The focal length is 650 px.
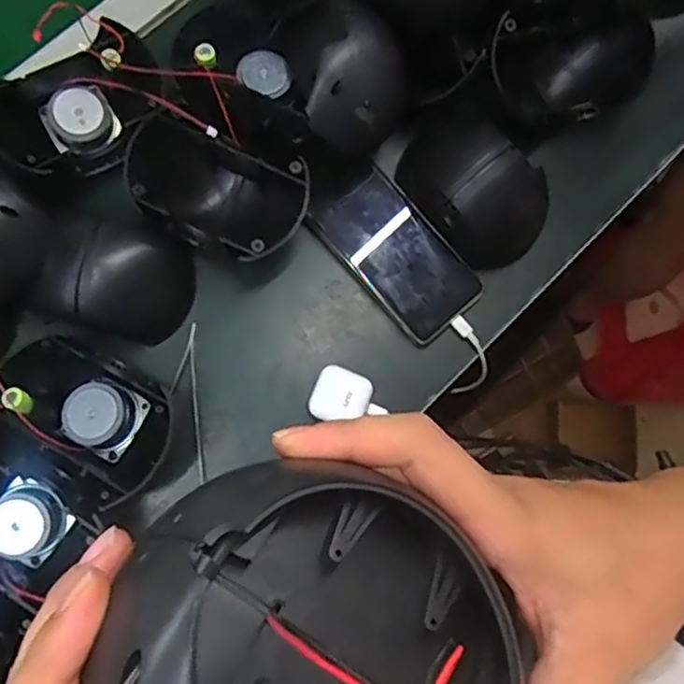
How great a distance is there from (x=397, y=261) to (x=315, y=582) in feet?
1.21

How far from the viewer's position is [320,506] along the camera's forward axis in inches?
8.27

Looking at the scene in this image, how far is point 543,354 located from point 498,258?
77.1 centimetres

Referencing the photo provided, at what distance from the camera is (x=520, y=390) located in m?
1.28

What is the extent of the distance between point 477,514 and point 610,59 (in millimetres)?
460

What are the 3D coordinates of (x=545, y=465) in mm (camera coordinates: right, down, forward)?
(146, 89, 467)

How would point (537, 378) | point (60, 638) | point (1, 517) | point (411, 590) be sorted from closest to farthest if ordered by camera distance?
point (60, 638)
point (411, 590)
point (1, 517)
point (537, 378)

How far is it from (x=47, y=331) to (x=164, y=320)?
0.10 m

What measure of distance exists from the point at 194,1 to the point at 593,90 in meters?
0.35

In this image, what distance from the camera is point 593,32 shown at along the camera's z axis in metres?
0.53

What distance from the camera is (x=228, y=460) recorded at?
0.51 m

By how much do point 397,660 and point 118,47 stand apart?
46.3 cm

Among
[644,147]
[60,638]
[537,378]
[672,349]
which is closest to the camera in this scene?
[60,638]

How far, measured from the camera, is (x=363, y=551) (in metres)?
0.21

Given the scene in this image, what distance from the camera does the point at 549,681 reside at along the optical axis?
0.668ft

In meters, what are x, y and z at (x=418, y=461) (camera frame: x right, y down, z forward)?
(0.025, 0.040, 0.216)

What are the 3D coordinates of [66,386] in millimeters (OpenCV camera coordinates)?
(-202, 33, 477)

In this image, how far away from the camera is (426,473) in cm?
21.6

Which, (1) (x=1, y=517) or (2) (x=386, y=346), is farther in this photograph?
(2) (x=386, y=346)

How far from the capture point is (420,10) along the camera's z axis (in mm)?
493

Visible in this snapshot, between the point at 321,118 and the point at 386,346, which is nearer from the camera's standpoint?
the point at 321,118

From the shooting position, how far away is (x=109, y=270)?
1.525 ft
